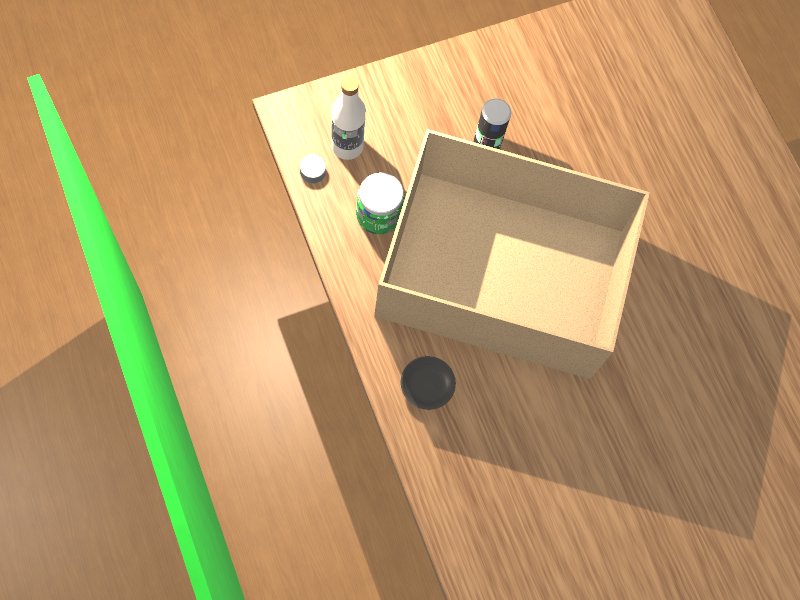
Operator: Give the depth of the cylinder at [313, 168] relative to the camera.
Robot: 2.06 metres
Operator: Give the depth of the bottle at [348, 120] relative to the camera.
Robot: 1.96 metres
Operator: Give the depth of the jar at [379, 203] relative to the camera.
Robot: 1.97 metres
